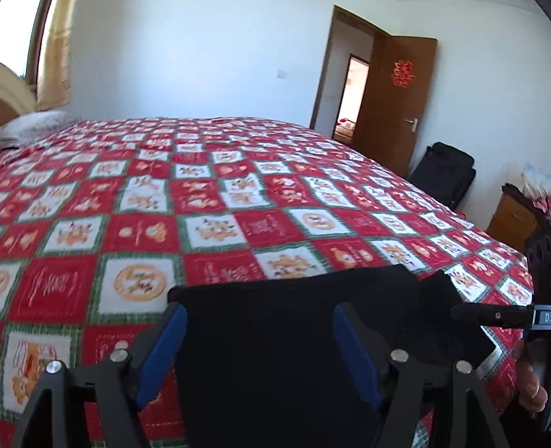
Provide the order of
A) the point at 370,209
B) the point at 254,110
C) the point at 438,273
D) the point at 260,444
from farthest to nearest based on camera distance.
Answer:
the point at 254,110 > the point at 370,209 > the point at 438,273 > the point at 260,444

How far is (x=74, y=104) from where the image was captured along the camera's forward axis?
1473 millimetres

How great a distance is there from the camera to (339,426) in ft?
0.386

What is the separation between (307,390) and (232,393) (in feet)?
0.171

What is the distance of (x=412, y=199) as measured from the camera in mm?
666

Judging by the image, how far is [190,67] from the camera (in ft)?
5.932

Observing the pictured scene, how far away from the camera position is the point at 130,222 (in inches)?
11.11

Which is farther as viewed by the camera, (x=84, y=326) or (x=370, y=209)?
(x=370, y=209)

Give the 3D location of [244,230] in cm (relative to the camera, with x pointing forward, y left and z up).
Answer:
(33.5, 4.3, -0.8)

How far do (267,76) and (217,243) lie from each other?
2.355 metres

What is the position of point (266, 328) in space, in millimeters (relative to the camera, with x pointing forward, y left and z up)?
(180, 6, -82)

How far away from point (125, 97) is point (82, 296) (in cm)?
229.3

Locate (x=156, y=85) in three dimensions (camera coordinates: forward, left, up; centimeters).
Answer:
(177.6, 104.1, 128.4)

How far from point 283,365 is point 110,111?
2446 millimetres

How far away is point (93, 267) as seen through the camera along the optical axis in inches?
7.75

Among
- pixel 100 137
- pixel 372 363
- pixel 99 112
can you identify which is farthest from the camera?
pixel 99 112

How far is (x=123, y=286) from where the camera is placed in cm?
19.1

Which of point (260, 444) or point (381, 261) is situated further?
point (381, 261)

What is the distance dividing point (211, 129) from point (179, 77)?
1394 mm

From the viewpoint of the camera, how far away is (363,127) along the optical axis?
285.6 centimetres

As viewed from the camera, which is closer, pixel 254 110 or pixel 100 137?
pixel 100 137

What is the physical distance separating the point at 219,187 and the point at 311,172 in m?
0.266

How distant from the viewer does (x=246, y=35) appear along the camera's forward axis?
1808 mm
